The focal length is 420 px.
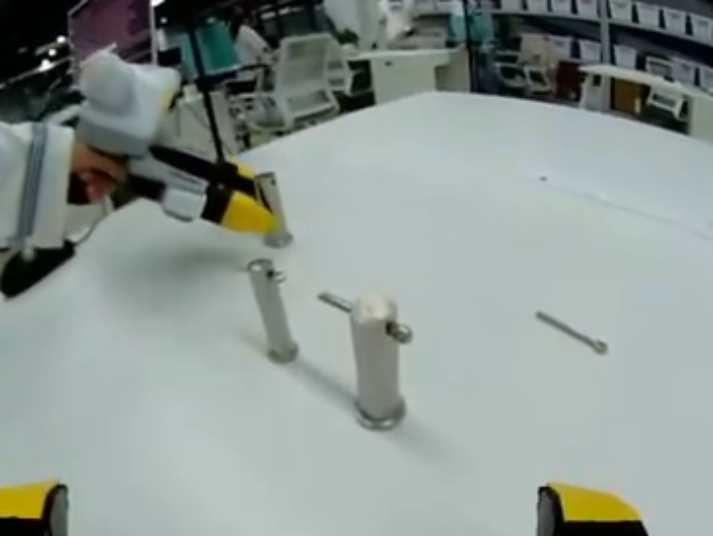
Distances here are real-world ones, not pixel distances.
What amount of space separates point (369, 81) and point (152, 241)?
3.579m

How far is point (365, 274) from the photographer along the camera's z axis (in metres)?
0.312

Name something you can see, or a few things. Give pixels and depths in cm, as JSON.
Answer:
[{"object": "loose cotter pin", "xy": [570, 330], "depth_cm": 23.5}, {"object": "bare metal pin", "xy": [272, 194], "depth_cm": 34.4}, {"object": "thicker pin", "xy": [379, 363], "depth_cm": 17.3}]

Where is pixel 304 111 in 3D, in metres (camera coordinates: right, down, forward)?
(-0.287, -0.950, 2.395)

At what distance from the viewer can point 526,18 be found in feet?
13.325

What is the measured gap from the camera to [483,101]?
0.929 meters

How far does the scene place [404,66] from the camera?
3220 millimetres

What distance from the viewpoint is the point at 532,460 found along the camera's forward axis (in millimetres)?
165

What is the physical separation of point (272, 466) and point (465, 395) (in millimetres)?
103

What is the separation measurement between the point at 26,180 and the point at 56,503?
0.274 m

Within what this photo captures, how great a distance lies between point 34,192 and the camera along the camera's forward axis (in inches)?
9.66

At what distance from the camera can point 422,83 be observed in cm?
334.5

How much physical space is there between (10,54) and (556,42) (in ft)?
21.365

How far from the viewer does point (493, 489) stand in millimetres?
156

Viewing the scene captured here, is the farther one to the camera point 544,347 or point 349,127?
point 349,127

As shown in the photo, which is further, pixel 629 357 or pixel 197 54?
pixel 197 54

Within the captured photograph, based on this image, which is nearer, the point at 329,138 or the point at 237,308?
the point at 237,308

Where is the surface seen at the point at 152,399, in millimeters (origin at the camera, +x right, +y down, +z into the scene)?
(-119, 77, 216)
